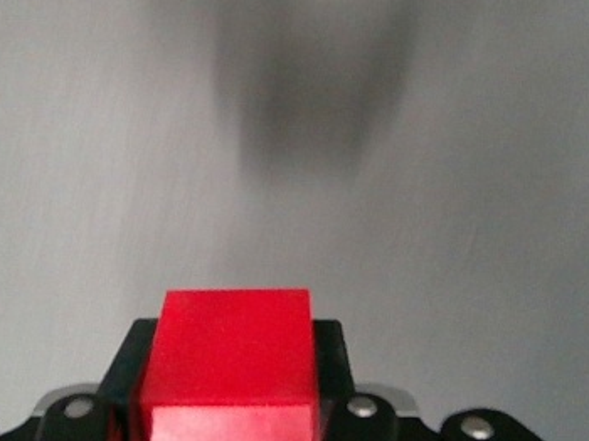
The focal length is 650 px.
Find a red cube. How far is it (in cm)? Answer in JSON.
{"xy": [229, 387], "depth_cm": 12.2}
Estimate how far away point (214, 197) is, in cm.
20.2
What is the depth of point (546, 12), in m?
0.179
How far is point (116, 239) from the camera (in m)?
0.206
